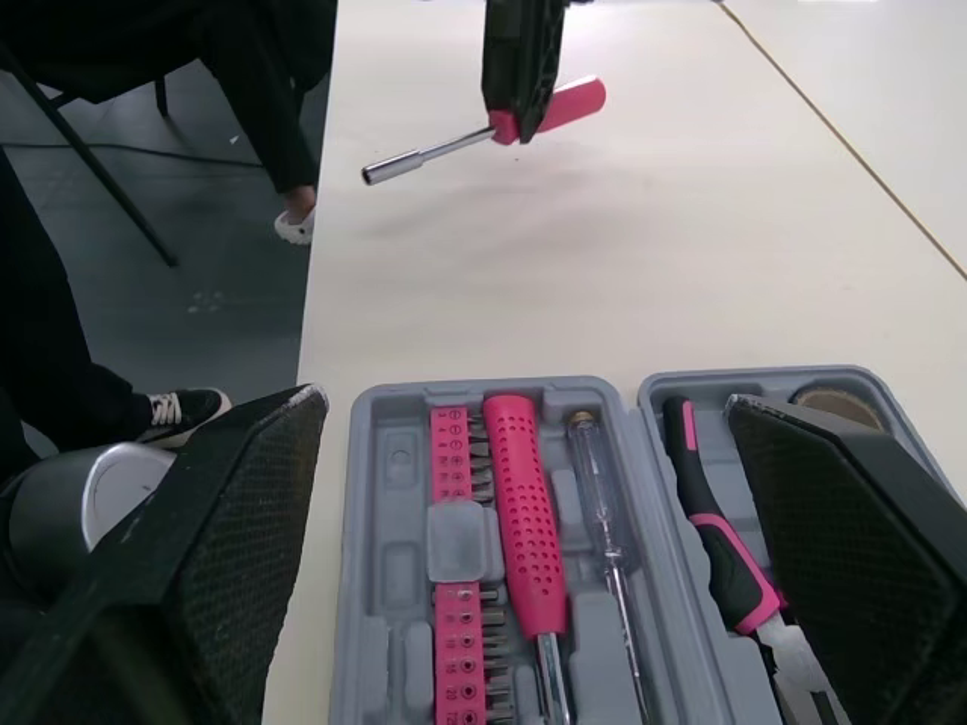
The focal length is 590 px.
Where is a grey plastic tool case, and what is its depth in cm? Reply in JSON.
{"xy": [706, 678], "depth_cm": 19.1}
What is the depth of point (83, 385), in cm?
85.3
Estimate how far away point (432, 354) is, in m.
0.294
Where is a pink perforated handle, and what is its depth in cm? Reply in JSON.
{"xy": [529, 527], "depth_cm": 22.2}
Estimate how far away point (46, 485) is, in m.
0.300
